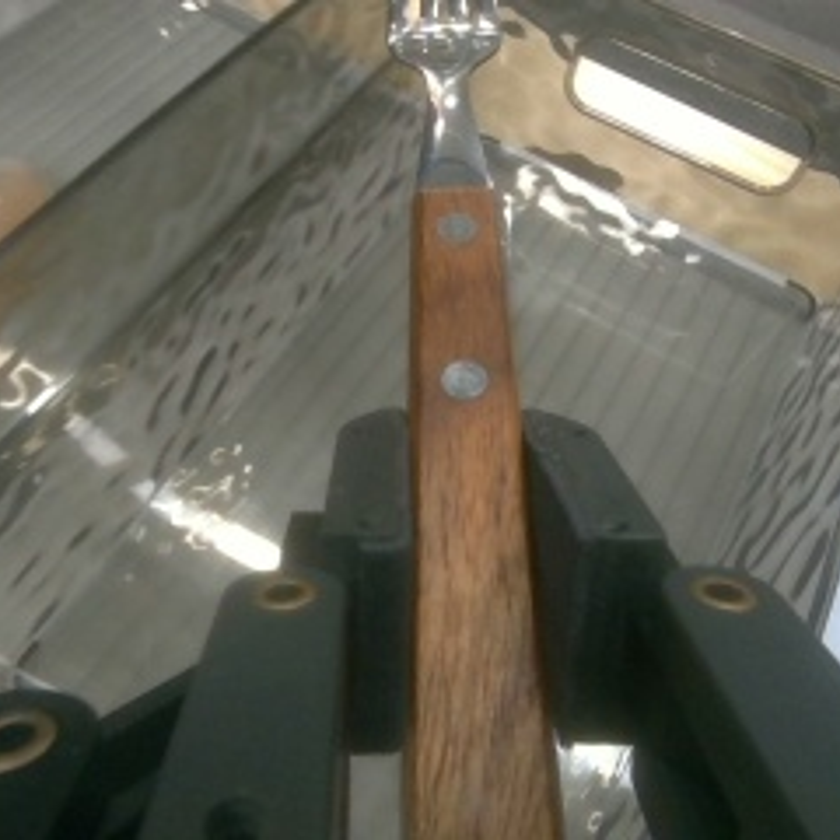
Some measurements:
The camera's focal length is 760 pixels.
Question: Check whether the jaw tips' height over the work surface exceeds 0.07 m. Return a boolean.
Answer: true

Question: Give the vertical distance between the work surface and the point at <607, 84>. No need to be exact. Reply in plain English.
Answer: It's 0.05 m up.

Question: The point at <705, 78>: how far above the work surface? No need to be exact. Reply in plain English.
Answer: It's 0.06 m up.

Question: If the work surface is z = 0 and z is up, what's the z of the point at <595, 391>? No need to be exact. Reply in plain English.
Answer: Its height is 0.00 m.

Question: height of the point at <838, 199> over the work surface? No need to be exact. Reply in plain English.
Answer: Its height is 0.04 m.

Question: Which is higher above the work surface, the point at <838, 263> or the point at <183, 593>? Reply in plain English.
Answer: The point at <838, 263> is higher.

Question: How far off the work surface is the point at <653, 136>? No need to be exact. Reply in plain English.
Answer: It's 0.03 m up.

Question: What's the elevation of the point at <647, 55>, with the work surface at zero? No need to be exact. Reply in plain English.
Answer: It's 0.06 m up.

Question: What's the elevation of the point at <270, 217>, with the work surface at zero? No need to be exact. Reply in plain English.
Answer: Its height is 0.02 m.

